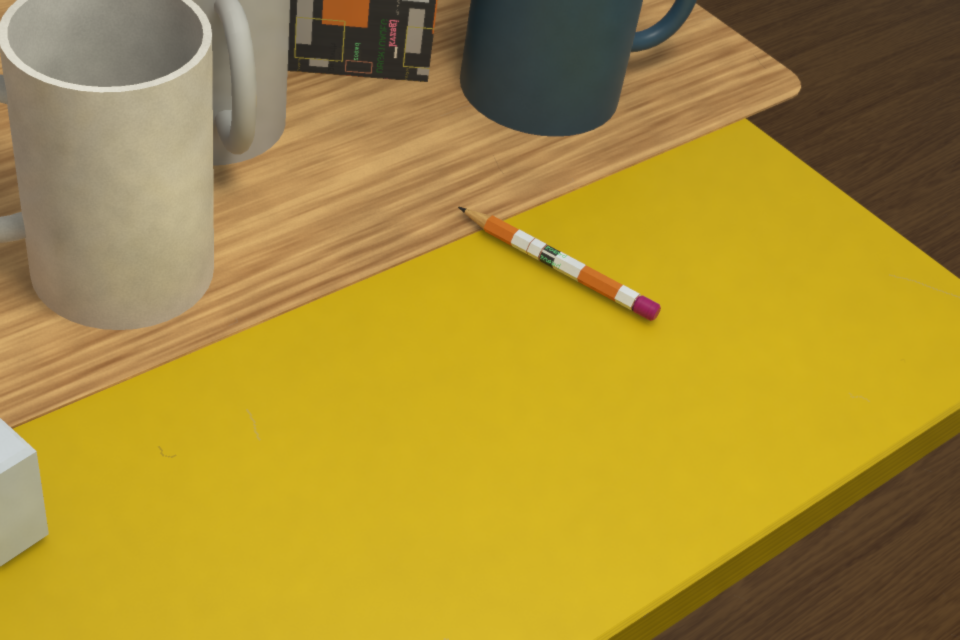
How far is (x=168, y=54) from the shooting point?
0.526 m

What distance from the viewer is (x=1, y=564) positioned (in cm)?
45.4

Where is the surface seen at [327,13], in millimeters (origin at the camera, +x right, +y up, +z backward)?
(-71, 144, -651)

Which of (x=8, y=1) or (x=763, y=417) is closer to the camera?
(x=763, y=417)

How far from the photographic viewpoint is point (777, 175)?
0.666 m

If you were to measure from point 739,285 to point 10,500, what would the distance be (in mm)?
318

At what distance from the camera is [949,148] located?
6.599ft

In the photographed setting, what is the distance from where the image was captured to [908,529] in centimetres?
149.0

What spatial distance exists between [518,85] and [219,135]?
0.142 m

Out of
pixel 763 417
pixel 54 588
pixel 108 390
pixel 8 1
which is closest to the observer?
pixel 54 588

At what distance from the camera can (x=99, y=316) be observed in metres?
0.533

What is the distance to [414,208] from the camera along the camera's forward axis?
61.3 centimetres

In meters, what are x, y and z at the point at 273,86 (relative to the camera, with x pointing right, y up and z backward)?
(-0.090, 0.102, -0.607)

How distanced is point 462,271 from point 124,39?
166mm

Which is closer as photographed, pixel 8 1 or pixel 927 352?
pixel 927 352

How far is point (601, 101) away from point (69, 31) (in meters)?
0.255

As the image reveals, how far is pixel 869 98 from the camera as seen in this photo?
2.078m
